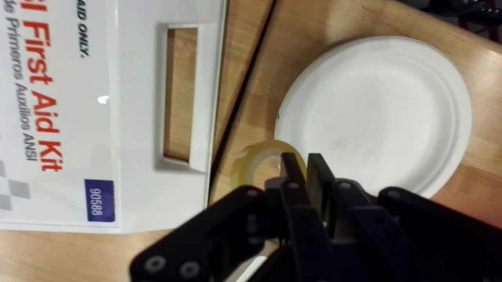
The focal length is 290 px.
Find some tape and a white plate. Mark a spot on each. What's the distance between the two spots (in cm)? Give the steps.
Tape: at (251, 154), depth ~ 17.7 cm
White plate: at (372, 113), depth ~ 23.2 cm
Gap in the image plane ~ 10.2 cm
Depth gap = 23.2 - 17.7 = 5.5 cm
Total distance = sqrt(gap in the image plane**2 + depth gap**2) = sqrt(10.2**2 + 5.5**2) = 11.6 cm
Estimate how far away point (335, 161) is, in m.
0.24
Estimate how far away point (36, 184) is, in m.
0.21
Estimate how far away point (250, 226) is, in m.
0.12
